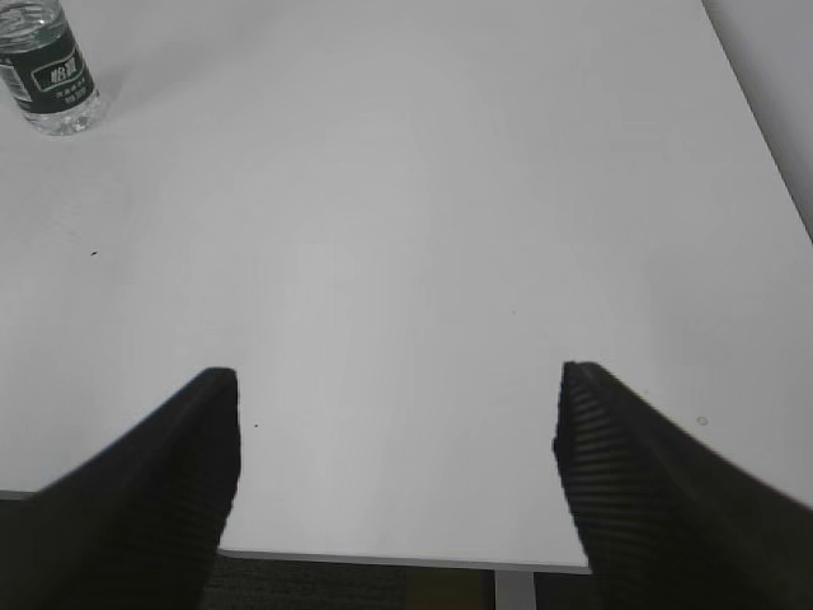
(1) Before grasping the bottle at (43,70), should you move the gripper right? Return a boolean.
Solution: False
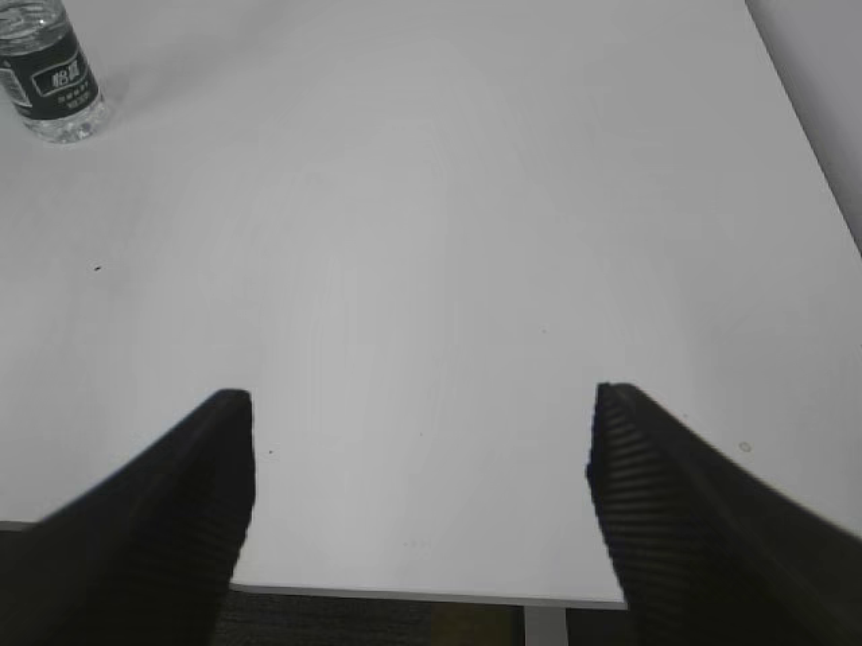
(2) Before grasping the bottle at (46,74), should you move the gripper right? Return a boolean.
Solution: False
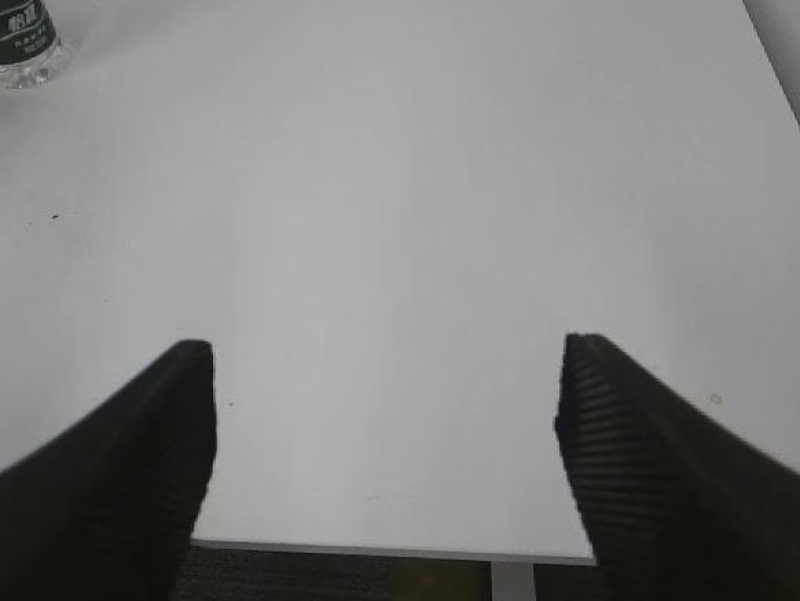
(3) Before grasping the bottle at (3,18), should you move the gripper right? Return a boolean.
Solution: False
